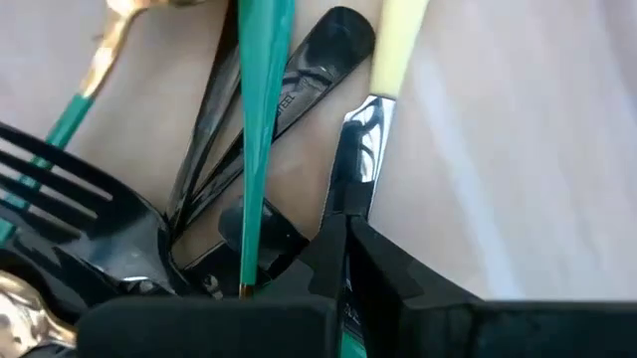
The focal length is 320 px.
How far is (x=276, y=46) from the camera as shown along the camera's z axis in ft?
0.365

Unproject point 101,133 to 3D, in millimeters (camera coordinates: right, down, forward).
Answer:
(-80, -16, 119)

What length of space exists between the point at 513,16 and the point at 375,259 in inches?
3.56

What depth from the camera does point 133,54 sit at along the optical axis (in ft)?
0.381

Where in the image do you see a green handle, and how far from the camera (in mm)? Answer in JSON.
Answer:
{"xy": [261, 118], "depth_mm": 110}

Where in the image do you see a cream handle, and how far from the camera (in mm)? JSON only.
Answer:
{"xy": [399, 40], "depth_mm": 110}

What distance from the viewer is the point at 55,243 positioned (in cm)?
10.8

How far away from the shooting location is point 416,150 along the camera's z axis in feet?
0.376

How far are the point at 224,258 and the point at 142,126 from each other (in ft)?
0.189

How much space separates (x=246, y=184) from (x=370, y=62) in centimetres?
6.3

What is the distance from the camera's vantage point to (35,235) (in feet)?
0.348

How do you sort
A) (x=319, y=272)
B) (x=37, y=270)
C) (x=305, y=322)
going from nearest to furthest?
(x=305, y=322), (x=319, y=272), (x=37, y=270)

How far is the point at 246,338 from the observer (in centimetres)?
3.5

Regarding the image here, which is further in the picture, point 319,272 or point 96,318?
point 319,272

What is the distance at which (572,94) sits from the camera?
106 mm

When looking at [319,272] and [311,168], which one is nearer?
[319,272]

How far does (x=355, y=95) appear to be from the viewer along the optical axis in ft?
0.386

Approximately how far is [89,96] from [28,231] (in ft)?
0.159

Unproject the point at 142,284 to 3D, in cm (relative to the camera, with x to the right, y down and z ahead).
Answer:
(-5.9, 3.6, 10.8)
